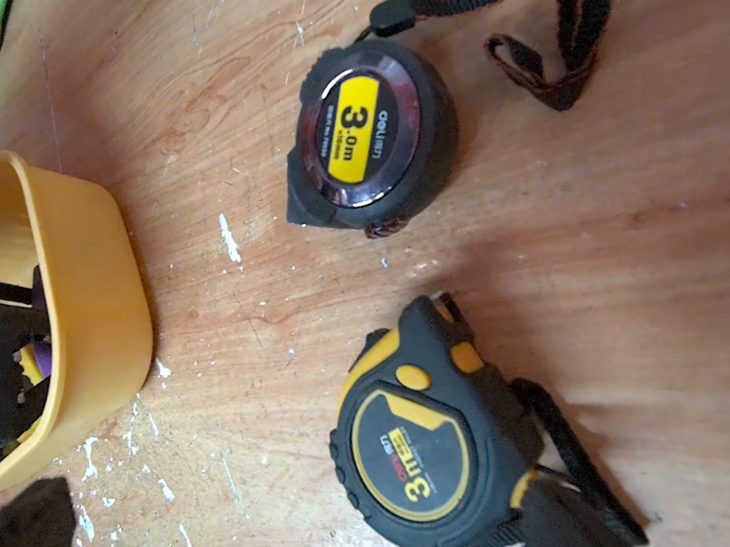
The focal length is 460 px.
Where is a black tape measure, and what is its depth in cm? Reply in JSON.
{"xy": [437, 442], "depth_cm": 13.8}
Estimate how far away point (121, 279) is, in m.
0.268
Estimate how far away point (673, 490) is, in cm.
13.2
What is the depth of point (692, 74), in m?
0.134
